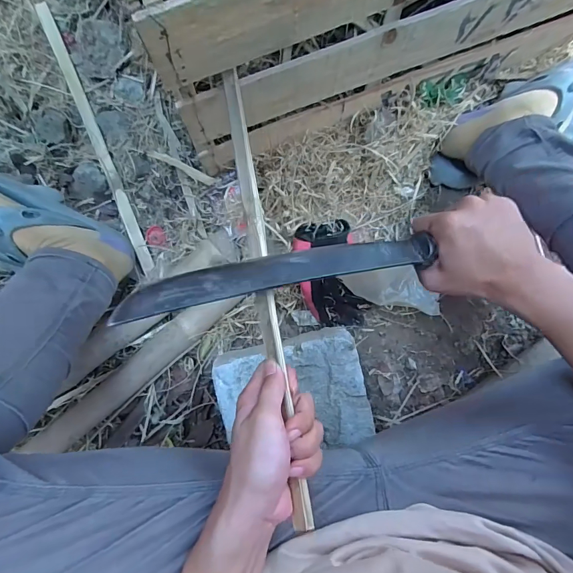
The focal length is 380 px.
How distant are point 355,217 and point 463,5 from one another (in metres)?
0.270

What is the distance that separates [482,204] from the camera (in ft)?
1.167

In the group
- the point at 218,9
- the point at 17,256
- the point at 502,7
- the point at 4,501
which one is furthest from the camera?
the point at 17,256

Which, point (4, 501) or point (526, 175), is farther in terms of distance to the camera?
point (526, 175)

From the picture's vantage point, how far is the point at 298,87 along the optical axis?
1.497 feet

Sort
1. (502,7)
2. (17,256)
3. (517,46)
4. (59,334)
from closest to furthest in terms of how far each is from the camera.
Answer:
(59,334) → (502,7) → (17,256) → (517,46)

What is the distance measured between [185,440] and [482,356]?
0.485 meters

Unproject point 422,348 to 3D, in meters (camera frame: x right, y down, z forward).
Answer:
(0.214, 0.098, 0.604)

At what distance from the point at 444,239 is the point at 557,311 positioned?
0.108 metres

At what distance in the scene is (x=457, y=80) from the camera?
593mm

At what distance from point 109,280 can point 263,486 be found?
1.233 feet

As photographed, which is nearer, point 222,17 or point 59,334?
point 222,17

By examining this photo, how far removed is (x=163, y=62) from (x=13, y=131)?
1.516ft

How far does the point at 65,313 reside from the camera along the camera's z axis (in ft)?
1.384

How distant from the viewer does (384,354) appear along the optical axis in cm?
60.4

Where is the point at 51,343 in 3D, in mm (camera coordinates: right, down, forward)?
(-247, 60, 386)

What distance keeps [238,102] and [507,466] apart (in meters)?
0.423

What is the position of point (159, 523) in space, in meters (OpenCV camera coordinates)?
(-0.096, 0.179, 0.275)

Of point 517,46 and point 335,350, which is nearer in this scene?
point 335,350

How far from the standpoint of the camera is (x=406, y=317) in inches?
23.87

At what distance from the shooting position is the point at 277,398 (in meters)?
0.298

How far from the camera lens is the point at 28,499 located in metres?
0.247

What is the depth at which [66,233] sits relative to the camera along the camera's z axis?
52.1 centimetres
